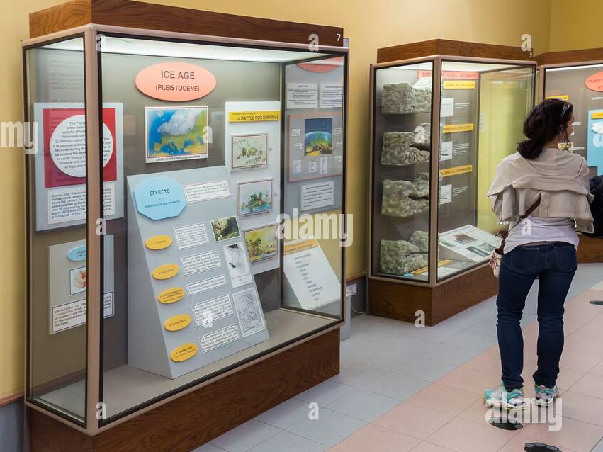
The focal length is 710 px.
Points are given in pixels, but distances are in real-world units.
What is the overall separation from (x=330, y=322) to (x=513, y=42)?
5.03 metres

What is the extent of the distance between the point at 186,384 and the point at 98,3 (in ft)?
5.47

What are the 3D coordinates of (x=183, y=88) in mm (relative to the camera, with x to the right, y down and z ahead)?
(-586, -678, 3584)

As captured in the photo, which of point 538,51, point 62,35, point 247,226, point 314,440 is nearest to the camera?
point 62,35

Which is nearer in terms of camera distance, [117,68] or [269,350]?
[117,68]

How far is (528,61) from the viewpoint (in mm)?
6127

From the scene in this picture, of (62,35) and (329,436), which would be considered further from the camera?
(329,436)

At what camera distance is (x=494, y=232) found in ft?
20.6

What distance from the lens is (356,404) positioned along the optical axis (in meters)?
3.85

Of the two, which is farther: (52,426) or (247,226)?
(247,226)

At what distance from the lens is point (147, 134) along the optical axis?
342cm

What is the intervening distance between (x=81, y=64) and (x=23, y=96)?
497 millimetres

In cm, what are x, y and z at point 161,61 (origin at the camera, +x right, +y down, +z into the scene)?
(-65, -76, 337)

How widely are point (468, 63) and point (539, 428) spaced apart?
2969mm

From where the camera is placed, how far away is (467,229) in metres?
5.93

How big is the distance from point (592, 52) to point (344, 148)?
160 inches

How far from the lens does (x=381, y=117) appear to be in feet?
18.1

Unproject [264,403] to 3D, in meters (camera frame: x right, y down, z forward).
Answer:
(-0.20, 0.95, 3.76)

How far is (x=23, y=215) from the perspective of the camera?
3.23 metres

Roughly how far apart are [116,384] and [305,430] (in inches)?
37.7

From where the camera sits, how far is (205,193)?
12.1 feet

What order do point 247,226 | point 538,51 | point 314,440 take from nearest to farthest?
point 314,440
point 247,226
point 538,51

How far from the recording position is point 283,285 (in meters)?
4.37
